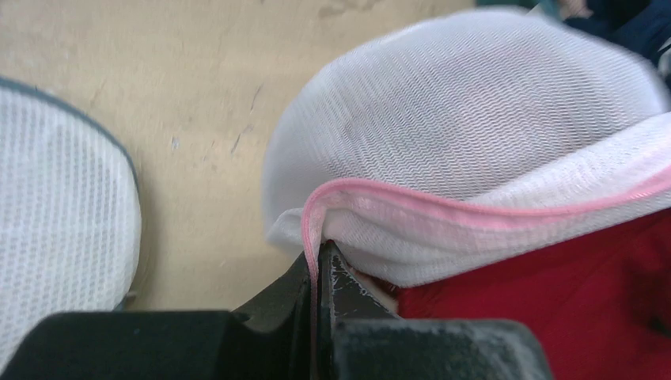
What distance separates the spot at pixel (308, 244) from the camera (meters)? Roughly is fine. 0.12 meters
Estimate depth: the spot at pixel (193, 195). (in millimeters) 240 millimeters
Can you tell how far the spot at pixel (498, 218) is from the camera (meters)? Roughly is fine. 0.10 meters
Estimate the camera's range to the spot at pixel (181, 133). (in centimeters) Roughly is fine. 25 centimeters
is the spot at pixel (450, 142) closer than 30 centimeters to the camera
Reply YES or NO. YES
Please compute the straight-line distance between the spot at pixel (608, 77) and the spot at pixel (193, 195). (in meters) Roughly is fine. 0.23 meters
